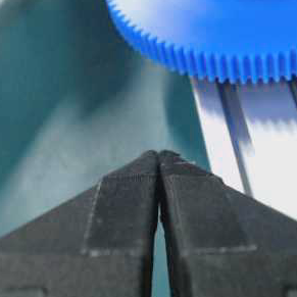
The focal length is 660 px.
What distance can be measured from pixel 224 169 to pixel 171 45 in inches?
2.33

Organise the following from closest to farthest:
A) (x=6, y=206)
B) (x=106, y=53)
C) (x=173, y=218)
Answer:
1. (x=173, y=218)
2. (x=6, y=206)
3. (x=106, y=53)

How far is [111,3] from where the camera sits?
313 mm

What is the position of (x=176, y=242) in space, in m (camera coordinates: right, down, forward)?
(0.004, 0.014, 0.102)

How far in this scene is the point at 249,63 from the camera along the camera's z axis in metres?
0.279

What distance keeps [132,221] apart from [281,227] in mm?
24

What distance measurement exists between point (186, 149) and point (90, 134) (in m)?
0.052

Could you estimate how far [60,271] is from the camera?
0.293 feet

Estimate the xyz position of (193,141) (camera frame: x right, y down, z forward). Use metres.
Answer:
(0.022, -0.003, 0.320)

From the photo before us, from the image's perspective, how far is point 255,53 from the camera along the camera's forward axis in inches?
10.89

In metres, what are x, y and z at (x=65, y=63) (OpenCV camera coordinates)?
(-0.046, -0.048, 0.373)

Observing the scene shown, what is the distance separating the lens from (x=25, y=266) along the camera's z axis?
0.298 feet

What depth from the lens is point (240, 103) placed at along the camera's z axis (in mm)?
311

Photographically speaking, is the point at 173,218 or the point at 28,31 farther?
the point at 28,31

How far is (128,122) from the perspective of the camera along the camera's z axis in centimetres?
33.6

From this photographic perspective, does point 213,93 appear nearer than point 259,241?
No

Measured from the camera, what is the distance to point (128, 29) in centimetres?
30.5

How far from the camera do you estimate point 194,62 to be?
0.289m

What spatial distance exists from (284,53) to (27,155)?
13.9 cm

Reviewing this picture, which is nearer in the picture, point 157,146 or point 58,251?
point 58,251

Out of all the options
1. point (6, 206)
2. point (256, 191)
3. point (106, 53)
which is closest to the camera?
point (256, 191)

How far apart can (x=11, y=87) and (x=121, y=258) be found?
288 millimetres
